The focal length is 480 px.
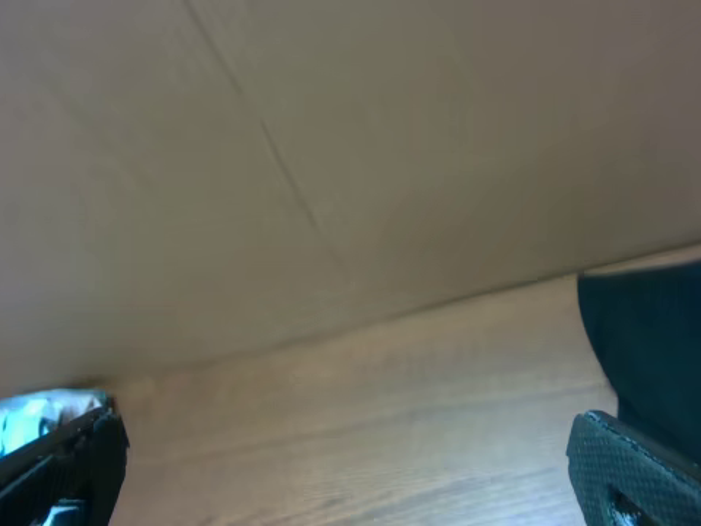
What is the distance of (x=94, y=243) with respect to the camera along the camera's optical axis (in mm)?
556

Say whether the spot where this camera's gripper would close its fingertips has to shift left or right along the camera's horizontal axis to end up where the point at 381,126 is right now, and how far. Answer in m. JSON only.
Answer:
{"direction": "right", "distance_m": 0.032}

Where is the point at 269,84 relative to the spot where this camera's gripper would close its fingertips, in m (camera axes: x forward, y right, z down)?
(0.321, -0.070, -0.192)

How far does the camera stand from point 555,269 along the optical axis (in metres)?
0.687

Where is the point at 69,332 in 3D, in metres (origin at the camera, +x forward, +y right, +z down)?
(0.710, -0.426, 0.105)

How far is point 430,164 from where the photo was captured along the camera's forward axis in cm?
50.8

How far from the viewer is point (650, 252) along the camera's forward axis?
671 millimetres

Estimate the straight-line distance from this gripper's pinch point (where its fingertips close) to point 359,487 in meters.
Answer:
0.567

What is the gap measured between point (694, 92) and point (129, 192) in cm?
58.2

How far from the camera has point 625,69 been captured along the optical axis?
436mm

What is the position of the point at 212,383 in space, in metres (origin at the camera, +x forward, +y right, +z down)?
(0.791, -0.231, 0.202)

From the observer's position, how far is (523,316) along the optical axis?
0.676 metres

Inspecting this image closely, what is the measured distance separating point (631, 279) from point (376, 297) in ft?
1.150

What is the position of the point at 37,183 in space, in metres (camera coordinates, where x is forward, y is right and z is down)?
(0.476, -0.319, -0.081)

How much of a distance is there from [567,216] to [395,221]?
0.721ft

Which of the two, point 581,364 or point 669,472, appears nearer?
point 669,472

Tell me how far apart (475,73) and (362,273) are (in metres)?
0.306

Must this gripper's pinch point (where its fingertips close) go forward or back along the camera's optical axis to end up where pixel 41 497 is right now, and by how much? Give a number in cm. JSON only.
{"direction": "back", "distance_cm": 2.5}

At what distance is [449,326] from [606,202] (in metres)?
0.269

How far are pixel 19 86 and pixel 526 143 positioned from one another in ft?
1.560

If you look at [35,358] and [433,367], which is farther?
[35,358]

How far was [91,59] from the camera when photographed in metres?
0.380

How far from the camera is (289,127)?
1.491 ft

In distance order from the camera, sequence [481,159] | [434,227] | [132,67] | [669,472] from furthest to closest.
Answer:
[434,227]
[481,159]
[132,67]
[669,472]

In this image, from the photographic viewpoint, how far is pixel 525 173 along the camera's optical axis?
0.531 metres

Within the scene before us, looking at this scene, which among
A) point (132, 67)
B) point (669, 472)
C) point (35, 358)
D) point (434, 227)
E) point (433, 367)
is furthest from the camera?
point (35, 358)

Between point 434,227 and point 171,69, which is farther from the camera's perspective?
point 434,227
